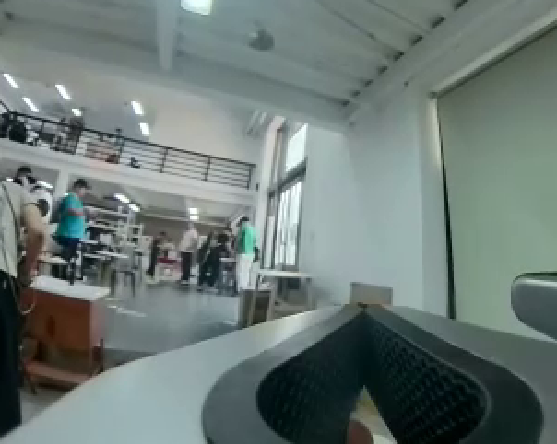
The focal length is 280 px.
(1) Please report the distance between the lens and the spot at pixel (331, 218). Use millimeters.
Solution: The spot at pixel (331, 218) sits 3167 millimeters from the camera.
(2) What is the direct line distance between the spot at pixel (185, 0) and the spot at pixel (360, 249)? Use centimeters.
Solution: A straight line from the spot at pixel (185, 0) to the spot at pixel (360, 249) would be 233.5 centimeters long.
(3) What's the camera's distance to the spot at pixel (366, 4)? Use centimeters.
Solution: Looking through the camera, the spot at pixel (366, 4) is about 146.2 centimeters away.
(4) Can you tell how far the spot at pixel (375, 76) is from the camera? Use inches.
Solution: Measured from the camera, the spot at pixel (375, 76) is 88.3 inches away.
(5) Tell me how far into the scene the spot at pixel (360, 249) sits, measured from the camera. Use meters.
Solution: The distance from the camera to the spot at pixel (360, 249) is 2.508 meters.
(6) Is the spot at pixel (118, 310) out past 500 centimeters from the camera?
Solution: No.
